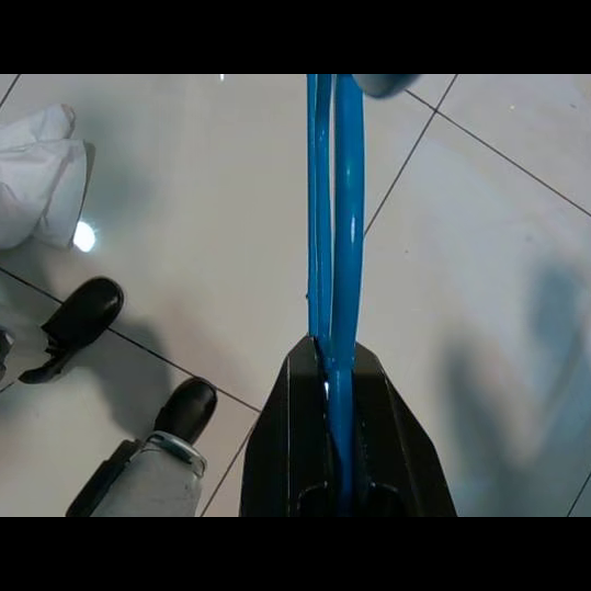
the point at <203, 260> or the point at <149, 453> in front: The point at <149, 453>
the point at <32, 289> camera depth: 64.4 cm
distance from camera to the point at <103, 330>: 65.1 cm
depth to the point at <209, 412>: 67.4 cm
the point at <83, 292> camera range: 64.0 cm
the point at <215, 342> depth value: 68.1 cm
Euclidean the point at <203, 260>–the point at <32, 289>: 25.3 cm
